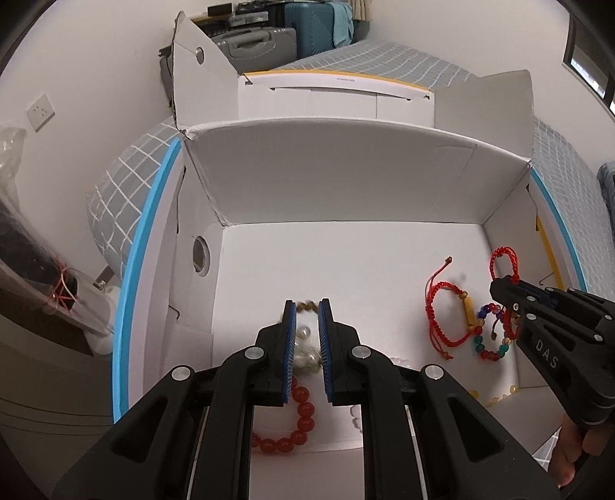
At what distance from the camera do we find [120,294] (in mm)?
84

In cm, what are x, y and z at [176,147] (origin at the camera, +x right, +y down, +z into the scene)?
(-8.6, -7.0, 12.9)

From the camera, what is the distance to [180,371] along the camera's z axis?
0.06 metres

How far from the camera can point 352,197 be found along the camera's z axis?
0.691 ft

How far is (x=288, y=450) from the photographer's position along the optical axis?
0.458 ft

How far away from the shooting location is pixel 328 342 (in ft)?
0.28

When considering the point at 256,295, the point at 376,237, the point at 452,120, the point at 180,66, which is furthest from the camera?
the point at 452,120

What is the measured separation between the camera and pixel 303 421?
0.503ft

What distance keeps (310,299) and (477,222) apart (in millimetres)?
235

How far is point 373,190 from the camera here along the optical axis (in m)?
0.20

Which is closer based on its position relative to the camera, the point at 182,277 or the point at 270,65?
the point at 182,277

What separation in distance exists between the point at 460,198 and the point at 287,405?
25.9cm

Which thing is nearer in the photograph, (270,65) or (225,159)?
(225,159)

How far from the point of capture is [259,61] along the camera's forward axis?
56.5 cm

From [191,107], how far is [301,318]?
19.8cm

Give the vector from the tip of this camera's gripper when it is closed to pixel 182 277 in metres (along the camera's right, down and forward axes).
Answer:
(-0.084, -0.018, 0.014)

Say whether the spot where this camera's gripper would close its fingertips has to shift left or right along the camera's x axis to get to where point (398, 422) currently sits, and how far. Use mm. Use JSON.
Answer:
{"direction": "right", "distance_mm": 23}

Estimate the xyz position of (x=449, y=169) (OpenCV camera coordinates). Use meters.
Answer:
(0.129, -0.074, 0.175)

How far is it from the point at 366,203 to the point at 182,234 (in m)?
0.16

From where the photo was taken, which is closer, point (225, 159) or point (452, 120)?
point (225, 159)

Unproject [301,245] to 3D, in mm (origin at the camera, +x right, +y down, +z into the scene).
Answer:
(-4, -7, 229)

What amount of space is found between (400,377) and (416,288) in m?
0.17

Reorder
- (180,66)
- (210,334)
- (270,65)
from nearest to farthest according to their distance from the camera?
(180,66) → (210,334) → (270,65)

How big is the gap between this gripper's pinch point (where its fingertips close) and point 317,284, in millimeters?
82

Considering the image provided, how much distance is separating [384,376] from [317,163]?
156 millimetres

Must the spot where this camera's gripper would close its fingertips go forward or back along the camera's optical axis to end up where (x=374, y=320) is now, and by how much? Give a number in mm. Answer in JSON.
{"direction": "forward", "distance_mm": 65}

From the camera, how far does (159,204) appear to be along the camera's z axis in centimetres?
11.4
